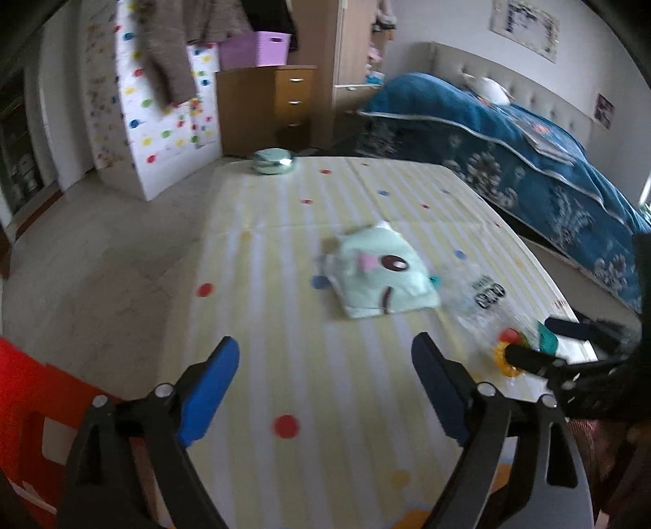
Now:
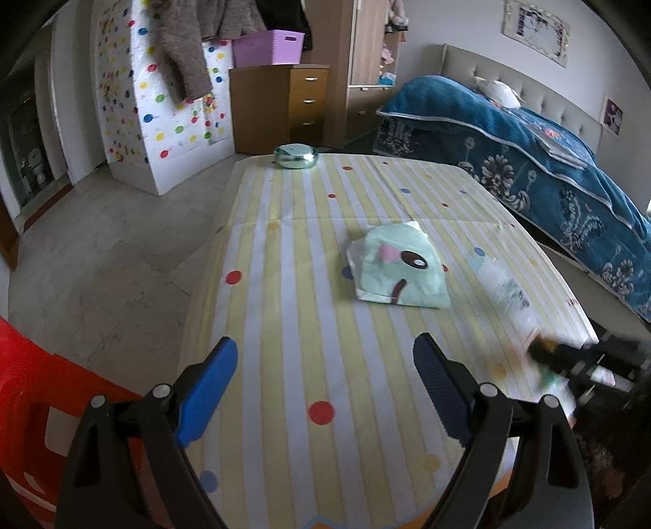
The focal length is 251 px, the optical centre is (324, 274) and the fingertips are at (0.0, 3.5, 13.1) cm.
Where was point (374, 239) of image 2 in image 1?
[346, 246]
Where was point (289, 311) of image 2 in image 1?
[257, 324]
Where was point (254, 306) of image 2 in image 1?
[224, 319]
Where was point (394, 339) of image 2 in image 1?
[364, 351]
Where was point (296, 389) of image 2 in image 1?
[262, 402]
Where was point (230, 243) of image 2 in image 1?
[203, 255]
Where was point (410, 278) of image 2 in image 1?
[385, 286]
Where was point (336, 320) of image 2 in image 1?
[303, 333]
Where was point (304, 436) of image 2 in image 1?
[270, 449]
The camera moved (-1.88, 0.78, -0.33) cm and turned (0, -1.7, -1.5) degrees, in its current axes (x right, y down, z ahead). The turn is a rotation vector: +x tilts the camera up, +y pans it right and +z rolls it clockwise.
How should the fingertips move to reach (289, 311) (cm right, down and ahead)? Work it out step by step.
Same point in image 1: (257, 324)
Lens distortion: too large to triangulate
Estimated depth ~ 17.8 cm
Right of the camera = (x - centre x) * depth / focal length = (289 - 324) * 17.8 / 251 = -2.5 cm
Down from the camera = (y - centre y) * depth / focal length = (311 - 274) * 17.8 / 251 = 2.6 cm
Offset = (right, down, depth) - fingertips = (-2.5, 2.6, 17.8) - (0.0, 3.5, 13.1) = (-2.5, -0.9, 4.7) cm
Would closing now pinch that exact spot? no
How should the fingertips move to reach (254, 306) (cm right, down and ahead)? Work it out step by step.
Same point in image 1: (224, 319)
Lens distortion: too large to triangulate
Estimated depth ~ 17.9 cm
Right of the camera ~ -5.2 cm
Down from the camera ~ 2.3 cm
Offset = (right, down, depth) - fingertips = (-5.2, 2.3, 17.9) - (0.0, 3.5, 13.1) = (-5.2, -1.2, 4.8) cm
Would closing now pinch that exact spot? no
